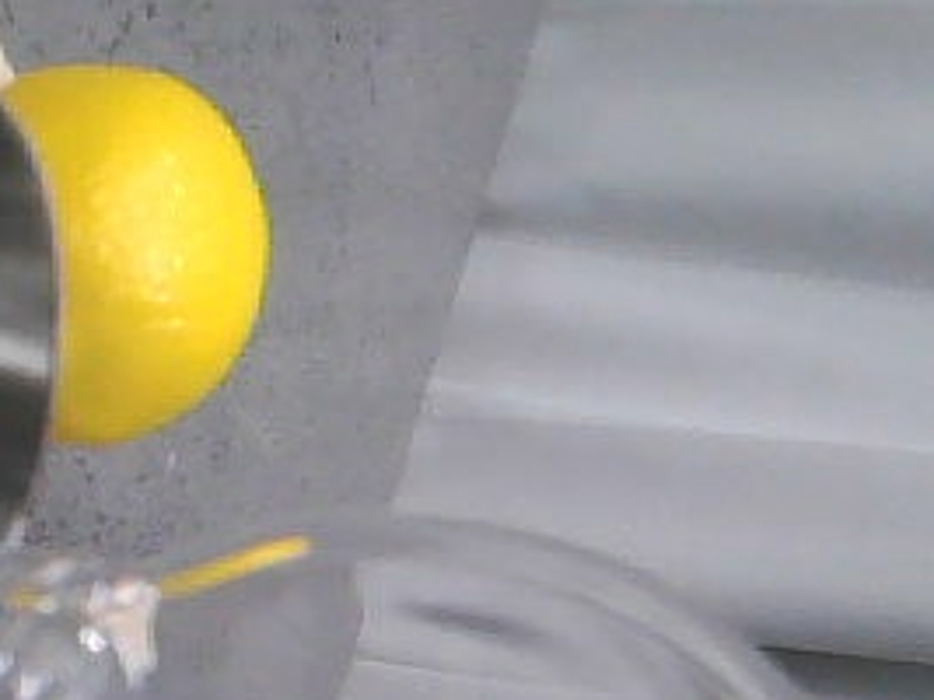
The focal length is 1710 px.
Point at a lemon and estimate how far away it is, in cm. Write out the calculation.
Location: (148, 173)
Endpoints: (123, 68), (174, 418)
Apparent size = √((174 - 123)² + (418 - 68)²) = 354 px
Real size ≈ 6.5 cm
Distance from the camera = focal length · real size / apparent size = 1710 · 6.5 / 354 = 31.4 cm
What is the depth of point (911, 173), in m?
0.729
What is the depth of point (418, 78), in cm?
65.6
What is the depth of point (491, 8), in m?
0.732
